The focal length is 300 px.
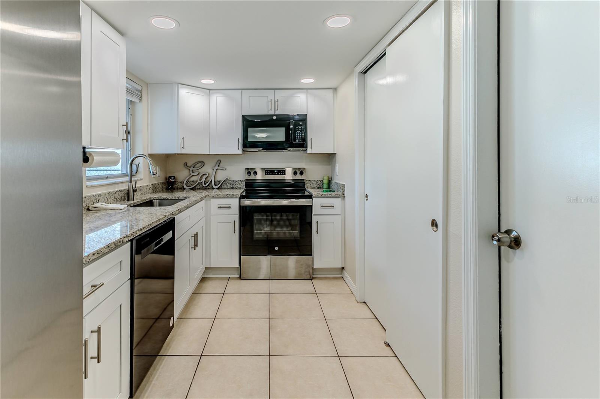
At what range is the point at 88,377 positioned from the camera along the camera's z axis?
109cm

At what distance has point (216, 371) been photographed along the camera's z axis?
176 cm

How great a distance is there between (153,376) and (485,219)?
1.92m

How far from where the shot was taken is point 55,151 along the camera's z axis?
394 millimetres

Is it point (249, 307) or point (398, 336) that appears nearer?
point (398, 336)

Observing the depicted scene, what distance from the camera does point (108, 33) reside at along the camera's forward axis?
189 cm

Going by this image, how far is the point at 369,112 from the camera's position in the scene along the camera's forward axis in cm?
261

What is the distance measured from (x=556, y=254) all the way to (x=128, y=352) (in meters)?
1.80

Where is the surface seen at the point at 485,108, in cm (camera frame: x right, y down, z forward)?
(73, -36, 117)

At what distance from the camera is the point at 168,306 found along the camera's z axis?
77.2 inches

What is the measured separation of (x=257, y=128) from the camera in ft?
11.9

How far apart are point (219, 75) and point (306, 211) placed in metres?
1.69

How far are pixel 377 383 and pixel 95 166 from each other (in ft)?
6.27

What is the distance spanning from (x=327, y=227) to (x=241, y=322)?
1.43m

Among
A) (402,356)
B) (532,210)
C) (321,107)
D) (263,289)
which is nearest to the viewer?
(532,210)

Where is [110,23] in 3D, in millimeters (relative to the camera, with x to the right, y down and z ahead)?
(-1216, -1134, 1905)

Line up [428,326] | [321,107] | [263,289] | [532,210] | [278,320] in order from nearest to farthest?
[532,210] → [428,326] → [278,320] → [263,289] → [321,107]

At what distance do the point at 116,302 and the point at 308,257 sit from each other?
2.26m

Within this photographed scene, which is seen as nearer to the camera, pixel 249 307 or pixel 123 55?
pixel 123 55

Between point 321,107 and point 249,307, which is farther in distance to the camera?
point 321,107

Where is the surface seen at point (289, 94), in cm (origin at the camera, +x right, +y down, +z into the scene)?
(-13, -128, 362)

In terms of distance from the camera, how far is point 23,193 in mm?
336

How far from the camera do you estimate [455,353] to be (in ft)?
4.29
